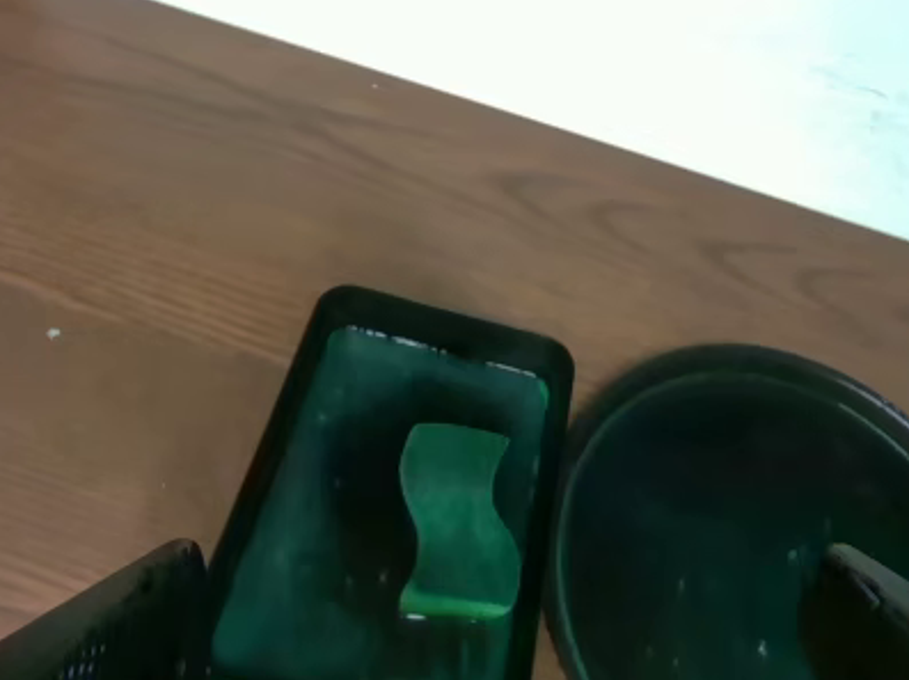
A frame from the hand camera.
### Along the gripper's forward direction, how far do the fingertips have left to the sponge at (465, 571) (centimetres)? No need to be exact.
26

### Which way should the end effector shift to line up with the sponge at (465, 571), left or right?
left

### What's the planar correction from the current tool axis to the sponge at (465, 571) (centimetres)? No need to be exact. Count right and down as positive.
-3, 25

